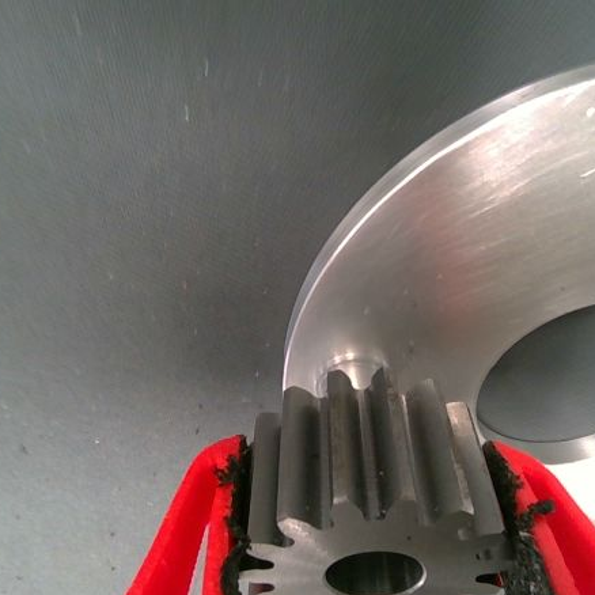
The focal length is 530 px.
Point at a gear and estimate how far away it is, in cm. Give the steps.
Location: (376, 529)
Endpoints: (252, 493), (498, 507)
Size in the image = sqrt((498 - 252)^2 + (507 - 493)^2) = 246 px
True size: about 3.6 cm
Depth = focal length * true size / size in the image = 530 * 3.6 / 246 = 7.8 cm
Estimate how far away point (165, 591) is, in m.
0.065
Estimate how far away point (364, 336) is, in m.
0.110
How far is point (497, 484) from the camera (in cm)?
8.3
